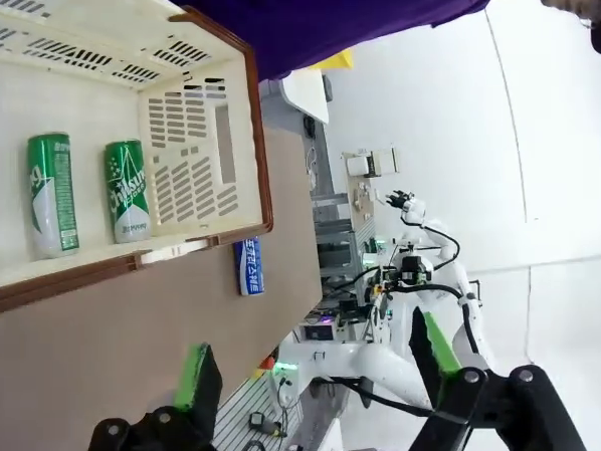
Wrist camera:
Checking pixel (x=346, y=86) against pixel (x=336, y=298), the one with less depth is pixel (x=336, y=298).
The estimated distance from pixel (x=132, y=355) to pixel (x=16, y=266) is 22 cm.
As the crow flies, pixel (x=336, y=298) to pixel (x=541, y=318) is 302 cm.
Depth-wise, pixel (x=541, y=318) exceeds pixel (x=35, y=200) by 355 cm.
Comparing pixel (x=16, y=266) with pixel (x=560, y=296), the object at greater depth is pixel (x=560, y=296).
The camera sees pixel (x=132, y=355) at a depth of 46 cm.
The distance separating pixel (x=346, y=86) and pixel (x=35, y=200) is roughly 451 cm.
